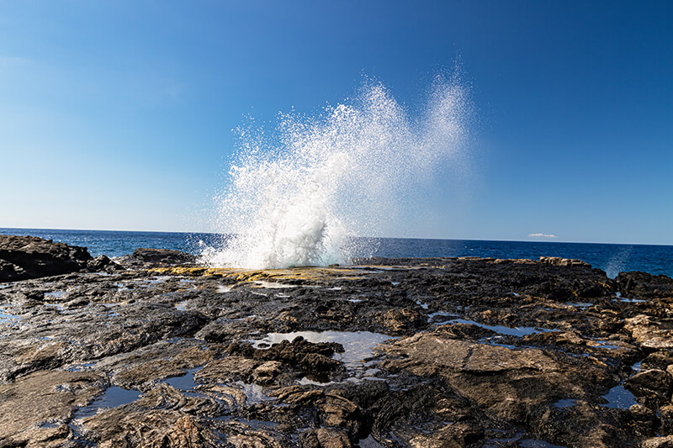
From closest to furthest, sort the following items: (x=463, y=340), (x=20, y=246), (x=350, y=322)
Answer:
(x=463, y=340) → (x=350, y=322) → (x=20, y=246)

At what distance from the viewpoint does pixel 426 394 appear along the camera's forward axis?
6055 mm

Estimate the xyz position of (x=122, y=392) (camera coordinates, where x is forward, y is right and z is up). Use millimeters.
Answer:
(6234, -4179, -3284)

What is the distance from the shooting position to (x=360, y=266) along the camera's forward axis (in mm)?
32094

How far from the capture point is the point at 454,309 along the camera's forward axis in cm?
1345

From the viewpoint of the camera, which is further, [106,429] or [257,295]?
[257,295]

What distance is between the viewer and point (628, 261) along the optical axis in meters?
56.7

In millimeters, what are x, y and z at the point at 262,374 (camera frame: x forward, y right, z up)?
(6789, -1565, -3201)

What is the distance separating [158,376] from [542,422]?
7334 millimetres

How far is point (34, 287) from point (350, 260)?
26617mm

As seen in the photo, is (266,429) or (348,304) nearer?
(266,429)

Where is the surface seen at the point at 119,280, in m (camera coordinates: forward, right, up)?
(20.95, -14.21, -3.70)

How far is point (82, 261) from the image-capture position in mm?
27906

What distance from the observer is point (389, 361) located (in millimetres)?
7758

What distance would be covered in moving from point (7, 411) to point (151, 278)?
18.5 m

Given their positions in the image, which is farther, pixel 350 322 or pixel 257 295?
pixel 257 295

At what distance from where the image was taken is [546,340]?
9250mm

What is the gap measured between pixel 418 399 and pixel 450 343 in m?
2.80

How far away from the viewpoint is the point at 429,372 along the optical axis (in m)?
7.06

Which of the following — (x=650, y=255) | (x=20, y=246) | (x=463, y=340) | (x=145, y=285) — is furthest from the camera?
(x=650, y=255)

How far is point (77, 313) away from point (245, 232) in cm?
2015

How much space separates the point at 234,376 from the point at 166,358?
2.28 m

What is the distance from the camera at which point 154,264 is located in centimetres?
3241
